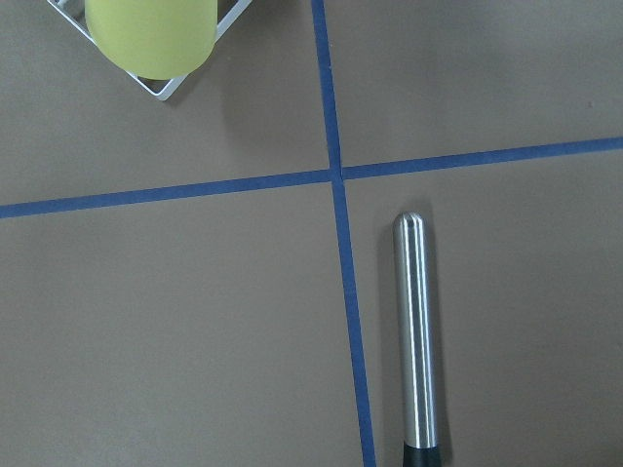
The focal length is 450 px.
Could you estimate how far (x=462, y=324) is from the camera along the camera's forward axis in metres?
0.356

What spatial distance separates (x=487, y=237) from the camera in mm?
357

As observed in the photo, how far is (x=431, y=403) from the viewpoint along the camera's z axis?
339 mm

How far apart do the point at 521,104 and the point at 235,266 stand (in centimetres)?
25.8

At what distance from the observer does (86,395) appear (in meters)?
0.356

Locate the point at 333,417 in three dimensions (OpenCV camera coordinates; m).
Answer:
(0.018, 0.145, 0.355)

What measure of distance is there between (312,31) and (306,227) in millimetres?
154

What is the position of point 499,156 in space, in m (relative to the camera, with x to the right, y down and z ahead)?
(0.148, -0.061, 0.357)

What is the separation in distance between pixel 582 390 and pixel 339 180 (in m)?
0.253

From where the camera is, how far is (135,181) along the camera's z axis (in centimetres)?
35.7

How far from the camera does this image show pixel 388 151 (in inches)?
14.06

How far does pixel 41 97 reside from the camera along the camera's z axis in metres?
0.357

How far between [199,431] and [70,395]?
10.5 cm

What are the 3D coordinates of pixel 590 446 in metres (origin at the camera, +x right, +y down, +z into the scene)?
(0.221, 0.168, 0.355)

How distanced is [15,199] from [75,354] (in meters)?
0.131

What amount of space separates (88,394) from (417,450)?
25.8cm

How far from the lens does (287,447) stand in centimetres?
35.5

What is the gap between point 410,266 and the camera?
1.117 feet
